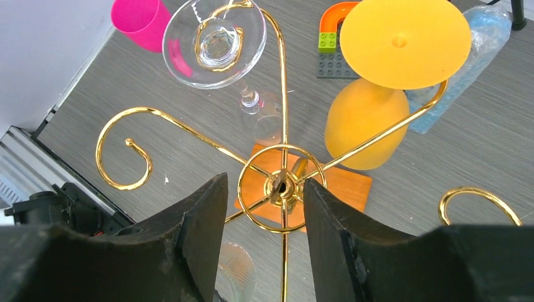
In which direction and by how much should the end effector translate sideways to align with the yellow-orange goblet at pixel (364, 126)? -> right 87 millimetres
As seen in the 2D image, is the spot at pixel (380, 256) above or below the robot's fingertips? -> below
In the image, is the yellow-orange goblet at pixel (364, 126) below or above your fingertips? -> above
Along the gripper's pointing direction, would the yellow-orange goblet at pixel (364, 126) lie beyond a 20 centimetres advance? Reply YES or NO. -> NO
